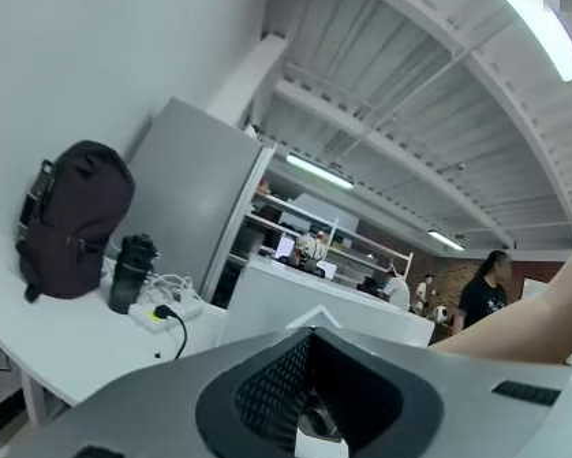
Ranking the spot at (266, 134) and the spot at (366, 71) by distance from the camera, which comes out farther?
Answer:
the spot at (266, 134)
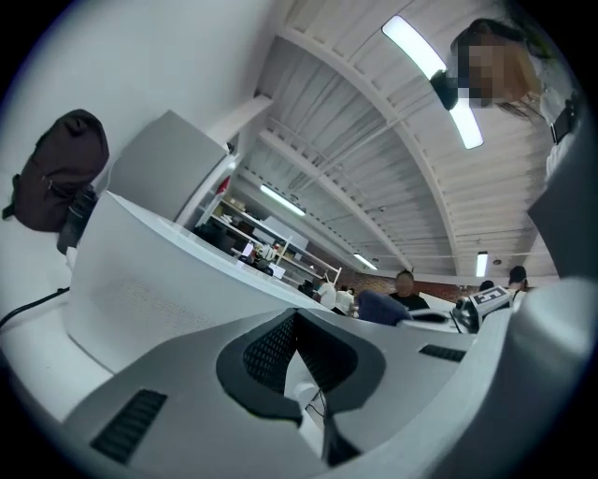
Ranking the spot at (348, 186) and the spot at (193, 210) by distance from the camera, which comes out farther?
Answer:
the spot at (348, 186)
